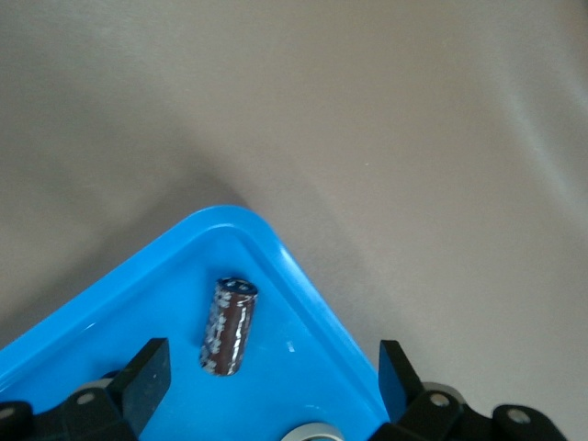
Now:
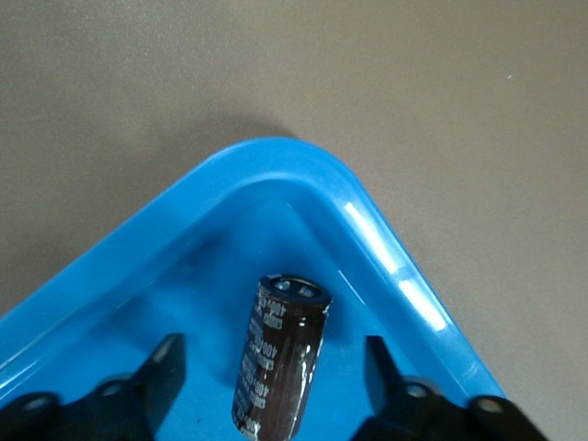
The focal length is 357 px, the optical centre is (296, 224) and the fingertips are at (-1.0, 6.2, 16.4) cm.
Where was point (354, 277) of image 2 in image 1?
[275, 281]
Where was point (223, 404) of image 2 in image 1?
[193, 356]
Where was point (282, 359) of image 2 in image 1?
[228, 324]
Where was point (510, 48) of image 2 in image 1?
[365, 147]
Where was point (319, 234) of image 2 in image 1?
[254, 256]
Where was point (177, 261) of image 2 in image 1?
[163, 273]
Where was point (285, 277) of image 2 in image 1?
[232, 279]
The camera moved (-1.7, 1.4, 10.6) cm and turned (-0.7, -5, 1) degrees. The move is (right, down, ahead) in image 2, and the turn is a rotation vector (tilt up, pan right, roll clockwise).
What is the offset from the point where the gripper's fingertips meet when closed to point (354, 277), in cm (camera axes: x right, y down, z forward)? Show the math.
Same point in image 1: (275, 281)
Lens distortion: small
Without the rotation = (275, 281) rotated by (0.7, 5, -1) degrees = (307, 277)
Shift in x = 307 − 354 = -47 px
Pixels from centre = 307 − 296 = 11 px
Depth = (focal length × move right − pixels from centre × move ahead) ÷ shift = (357 × (-1.7) − 11 × 10.6) ÷ (-47) = (-606.9 − 116.6) ÷ (-47) = -723.5 ÷ (-47) = 15.4 cm
Right of the camera = (x − centre x) × depth ÷ focal length = (354 − 296) × 15.4 ÷ 357 = 2.5 cm
Down from the camera = (y − centre y) × depth ÷ focal length = (277 − 224) × 15.4 ÷ 357 = 2.3 cm
From the fingertips = (right, down, depth) − fingertips = (2.5, 2.3, 15.4) − (-1.0, 6.2, 16.4) = (3.5, -3.9, -1.0) cm
Between the fingers? no
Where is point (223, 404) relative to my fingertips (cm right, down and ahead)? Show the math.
Same point in image 1: (193, 356)
Lens distortion: small
Without the rotation = (193, 356) rotated by (0.7, 5, -1) degrees = (229, 350)
Shift in y = 350 − 404 = -54 px
Pixels from centre = 350 − 224 = 126 px
Depth = (focal length × move down − pixels from centre × move ahead) ÷ shift = (357 × 1.4 − 126 × 10.6) ÷ (-54) = (499.8 − 1335.6) ÷ (-54) = -835.8 ÷ (-54) = 15.5 cm
Right of the camera = (x − centre x) × depth ÷ focal length = (223 − 296) × 15.5 ÷ 357 = -3.2 cm
Down from the camera = (y − centre y) × depth ÷ focal length = (404 − 224) × 15.5 ÷ 357 = 7.8 cm
From the fingertips = (right, down, depth) − fingertips = (-3.2, 7.8, 15.5) − (-1.0, 6.2, 16.4) = (-2.2, 1.6, -0.9) cm
Between the fingers? maybe
